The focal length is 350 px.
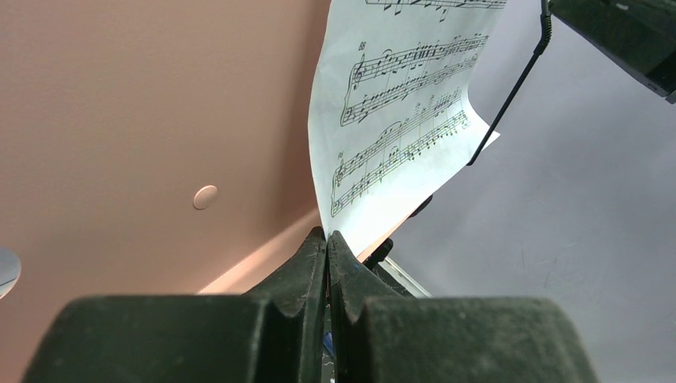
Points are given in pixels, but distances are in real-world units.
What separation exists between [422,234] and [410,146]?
20.06 inches

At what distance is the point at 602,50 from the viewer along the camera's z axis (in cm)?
18.5

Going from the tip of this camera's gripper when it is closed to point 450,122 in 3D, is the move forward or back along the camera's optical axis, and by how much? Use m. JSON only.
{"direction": "forward", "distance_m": 0.085}

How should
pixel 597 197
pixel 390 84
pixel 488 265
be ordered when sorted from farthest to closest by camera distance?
pixel 488 265 → pixel 597 197 → pixel 390 84

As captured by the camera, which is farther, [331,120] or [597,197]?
[597,197]

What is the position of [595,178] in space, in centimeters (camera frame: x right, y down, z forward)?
(34.5, -2.2, 44.6)

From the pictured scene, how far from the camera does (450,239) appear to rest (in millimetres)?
642

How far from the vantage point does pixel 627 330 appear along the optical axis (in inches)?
19.72

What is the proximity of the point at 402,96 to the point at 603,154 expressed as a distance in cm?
40.8

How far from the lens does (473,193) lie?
1.874ft

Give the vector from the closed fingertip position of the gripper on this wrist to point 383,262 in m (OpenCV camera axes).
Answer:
(0.109, 0.124, 0.568)

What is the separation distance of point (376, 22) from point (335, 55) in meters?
0.022

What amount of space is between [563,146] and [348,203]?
42.8 cm

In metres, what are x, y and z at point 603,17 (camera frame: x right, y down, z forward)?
(0.144, -0.094, 0.180)

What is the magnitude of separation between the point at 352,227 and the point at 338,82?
0.235 ft

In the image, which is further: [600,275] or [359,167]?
[600,275]

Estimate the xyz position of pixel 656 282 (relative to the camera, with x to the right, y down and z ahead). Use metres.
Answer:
(0.428, 0.115, 0.449)

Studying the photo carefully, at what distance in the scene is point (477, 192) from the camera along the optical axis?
0.567 metres

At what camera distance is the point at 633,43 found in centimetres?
17.6

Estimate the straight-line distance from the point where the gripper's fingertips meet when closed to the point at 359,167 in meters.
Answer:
0.035

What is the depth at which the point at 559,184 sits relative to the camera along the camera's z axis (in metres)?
0.478

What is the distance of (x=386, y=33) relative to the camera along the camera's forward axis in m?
0.126

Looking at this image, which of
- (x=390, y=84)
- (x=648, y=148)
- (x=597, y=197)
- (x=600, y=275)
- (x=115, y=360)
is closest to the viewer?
(x=115, y=360)

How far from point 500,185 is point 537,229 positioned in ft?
0.283

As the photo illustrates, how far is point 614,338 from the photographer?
1.701 ft

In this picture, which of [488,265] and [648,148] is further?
[488,265]

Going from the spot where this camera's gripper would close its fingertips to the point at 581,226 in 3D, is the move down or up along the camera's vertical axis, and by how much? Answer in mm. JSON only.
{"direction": "down", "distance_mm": 26}
